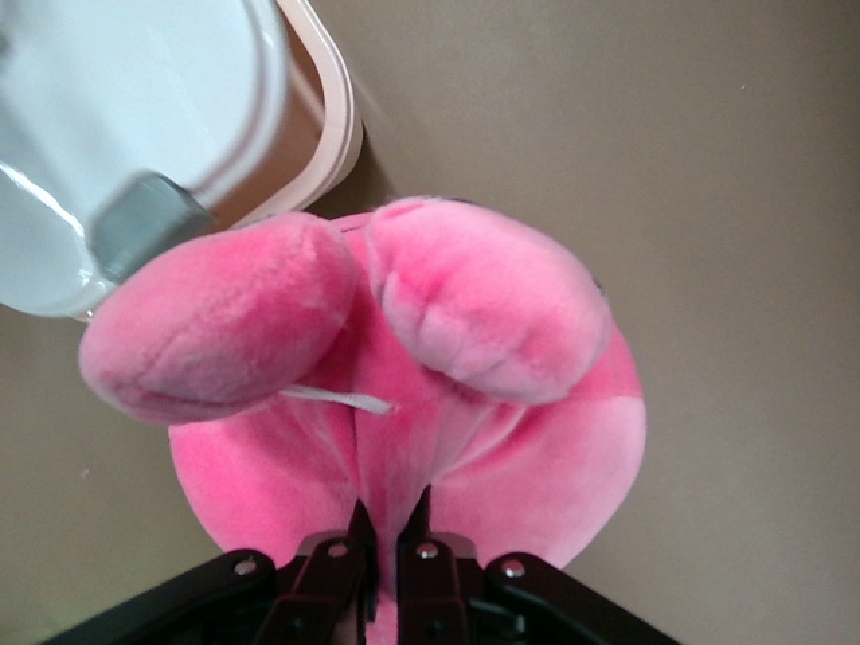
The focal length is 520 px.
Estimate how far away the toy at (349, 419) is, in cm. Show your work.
True size ≈ 13.5 cm
Endpoints: (210, 532), (562, 249)
Size in pixels = √((562 − 210)² + (532 − 249)²) = 452 px
Depth = focal length × true size ÷ size in pixels = 520 × 13.5 ÷ 452 = 15.5 cm
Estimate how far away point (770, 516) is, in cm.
45.4
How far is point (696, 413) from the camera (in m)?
0.441
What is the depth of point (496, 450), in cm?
15.5
